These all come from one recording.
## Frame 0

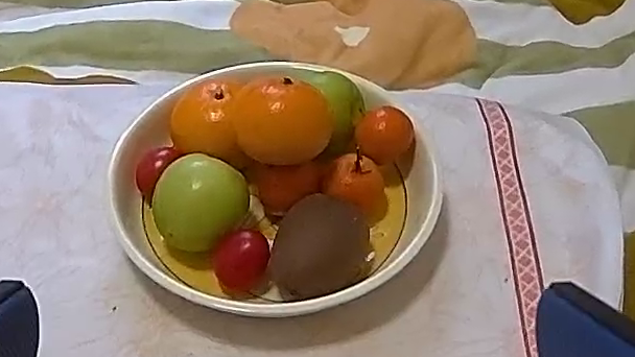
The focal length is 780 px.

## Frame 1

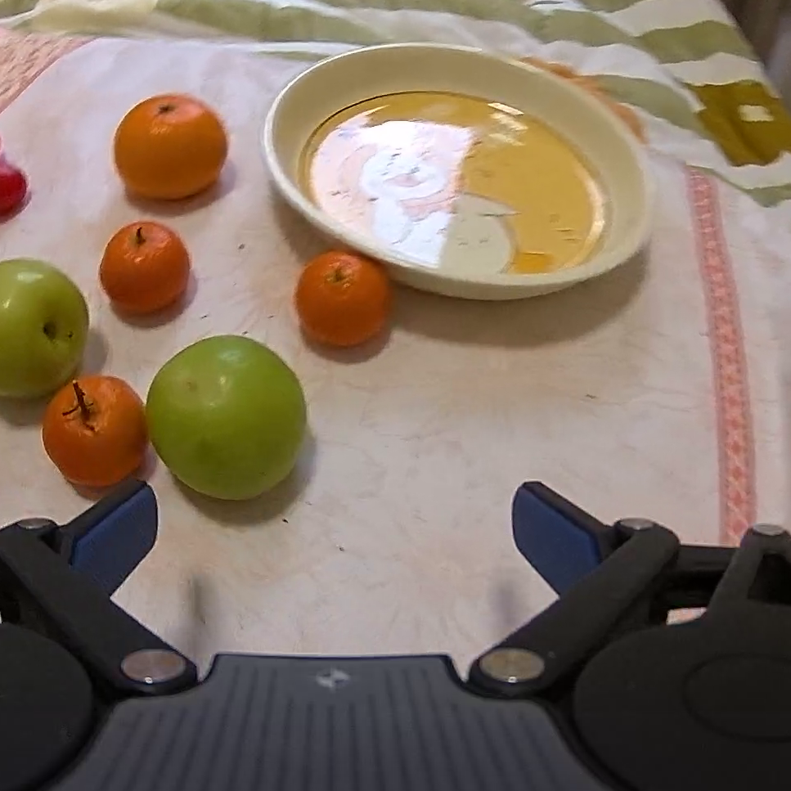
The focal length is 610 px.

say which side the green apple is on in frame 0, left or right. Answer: left
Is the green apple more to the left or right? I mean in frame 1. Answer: left
